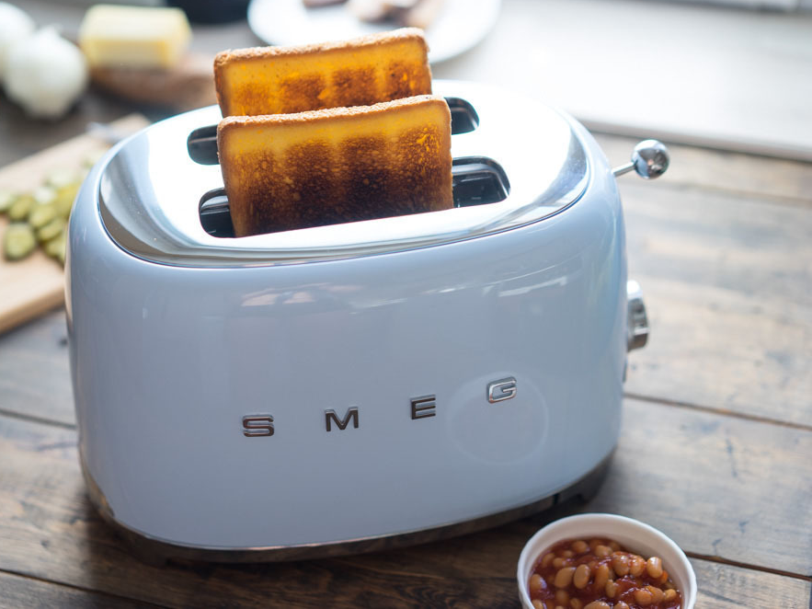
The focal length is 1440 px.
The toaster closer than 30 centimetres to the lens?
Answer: no
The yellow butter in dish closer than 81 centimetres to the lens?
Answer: no
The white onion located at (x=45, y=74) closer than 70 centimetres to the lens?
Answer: no
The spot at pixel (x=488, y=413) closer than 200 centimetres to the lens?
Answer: yes
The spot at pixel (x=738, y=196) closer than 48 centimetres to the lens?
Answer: no
